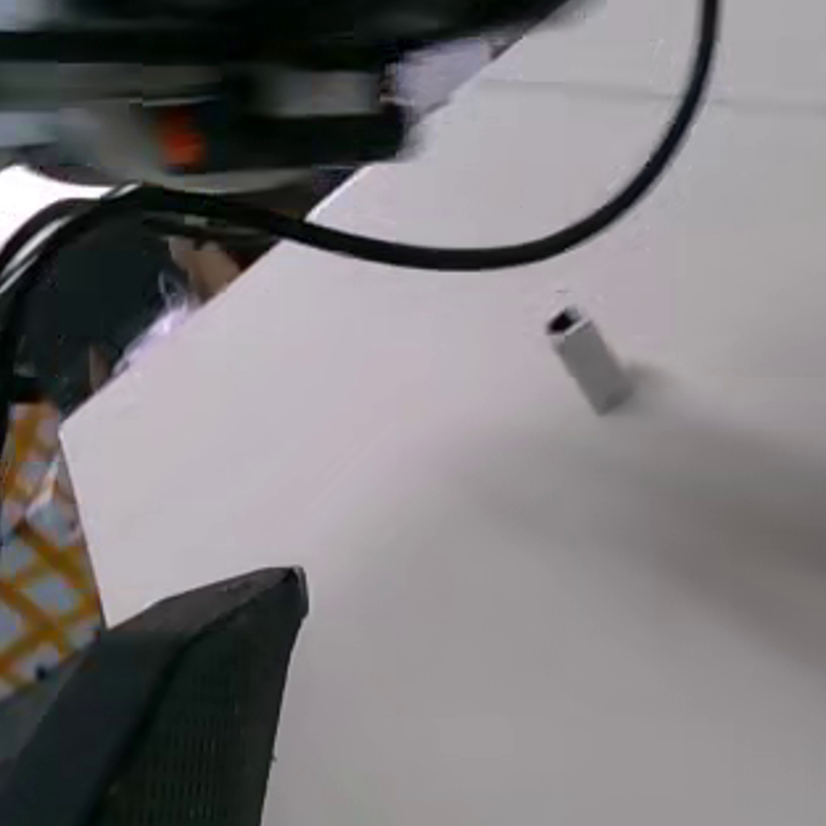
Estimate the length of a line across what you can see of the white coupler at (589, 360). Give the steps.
Real span ≈ 4.0 cm
Edges: (555, 312), (620, 404)
Apparent span = sqrt((620 - 555)^2 + (404 - 312)^2) = 113 px
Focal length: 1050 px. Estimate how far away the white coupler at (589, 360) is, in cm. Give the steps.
Distance = focal length * real span / apparent span = 1050 * 4.0 / 113 = 37.2 cm
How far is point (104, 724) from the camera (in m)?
0.066
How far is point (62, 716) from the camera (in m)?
0.068
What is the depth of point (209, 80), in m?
0.187
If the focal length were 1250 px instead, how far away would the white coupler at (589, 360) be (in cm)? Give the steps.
Distance = focal length * real span / apparent span = 1250 * 4.0 / 113 = 44.2 cm
